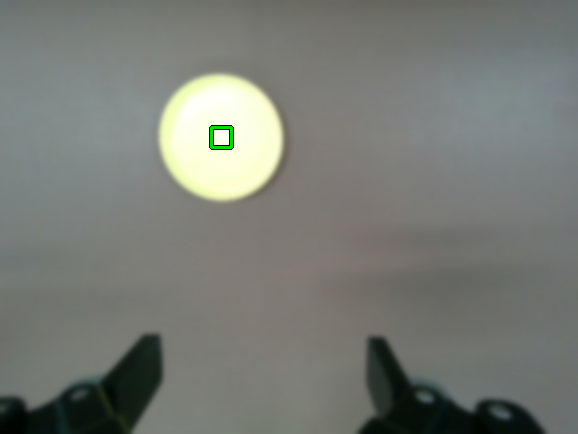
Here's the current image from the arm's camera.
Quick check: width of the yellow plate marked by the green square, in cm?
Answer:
Just about 18.5 cm.
